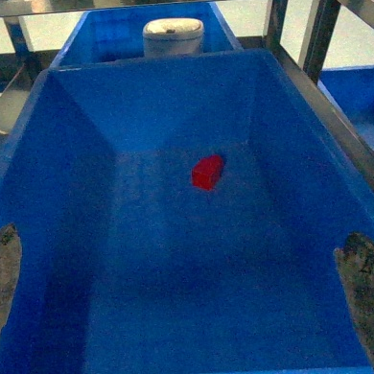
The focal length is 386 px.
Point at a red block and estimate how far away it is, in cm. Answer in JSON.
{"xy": [207, 173], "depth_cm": 58.2}
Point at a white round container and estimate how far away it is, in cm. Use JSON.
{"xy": [174, 38], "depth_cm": 81.1}
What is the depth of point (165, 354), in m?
0.401
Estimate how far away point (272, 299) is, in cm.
43.7
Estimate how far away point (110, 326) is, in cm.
43.2
